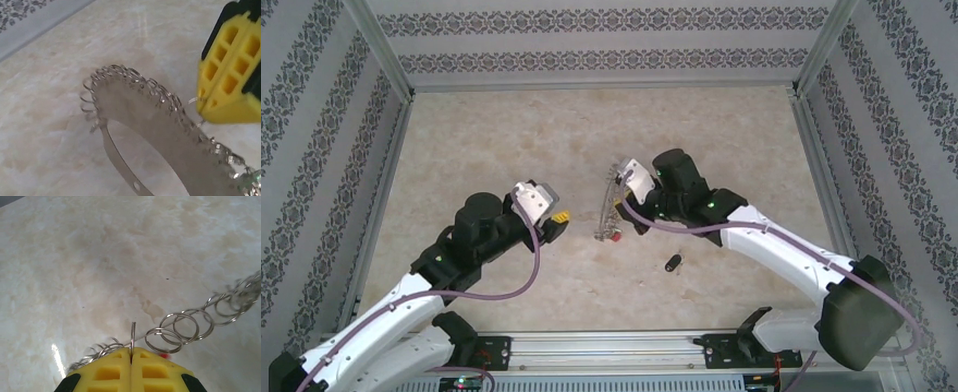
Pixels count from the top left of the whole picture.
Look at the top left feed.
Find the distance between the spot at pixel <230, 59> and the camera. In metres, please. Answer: Roughly 0.176 m.
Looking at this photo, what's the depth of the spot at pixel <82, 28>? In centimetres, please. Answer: 66.1 cm.
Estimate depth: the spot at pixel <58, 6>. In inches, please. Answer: Approximately 28.5 in.
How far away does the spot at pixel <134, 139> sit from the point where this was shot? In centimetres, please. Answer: Depth: 40.6 cm.
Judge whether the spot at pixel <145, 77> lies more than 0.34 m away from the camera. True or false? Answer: True.
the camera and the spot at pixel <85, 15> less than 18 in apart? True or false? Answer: False.
